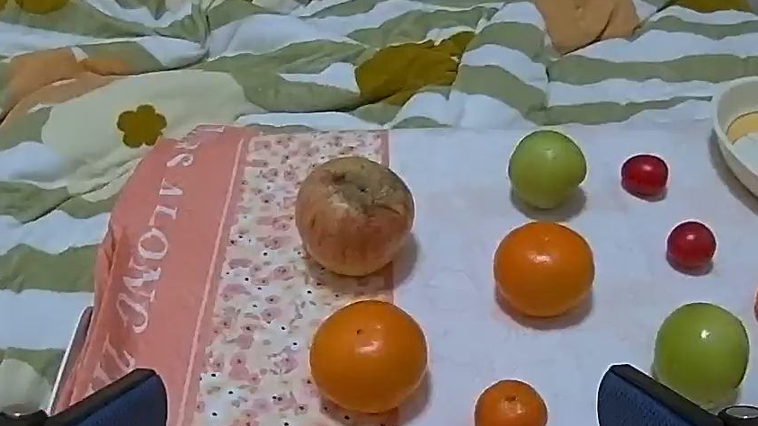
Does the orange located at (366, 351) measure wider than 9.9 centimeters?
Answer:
no
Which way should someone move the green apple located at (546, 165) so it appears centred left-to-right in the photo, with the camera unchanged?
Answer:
left
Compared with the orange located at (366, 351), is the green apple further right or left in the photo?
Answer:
right
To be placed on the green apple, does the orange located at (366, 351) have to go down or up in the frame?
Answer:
up
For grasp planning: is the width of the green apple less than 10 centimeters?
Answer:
yes
